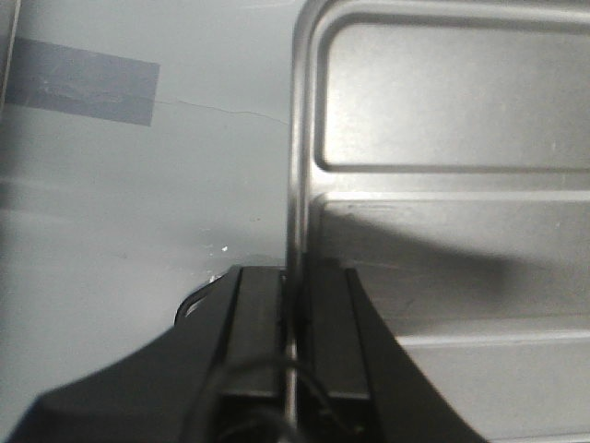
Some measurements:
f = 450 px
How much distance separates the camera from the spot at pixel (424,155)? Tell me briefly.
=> About 0.126 meters from the camera.
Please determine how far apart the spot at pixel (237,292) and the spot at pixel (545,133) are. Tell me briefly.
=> Straight line: 0.094 meters.
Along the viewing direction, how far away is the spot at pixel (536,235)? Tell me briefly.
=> The camera is 0.134 meters from the spot at pixel (536,235).
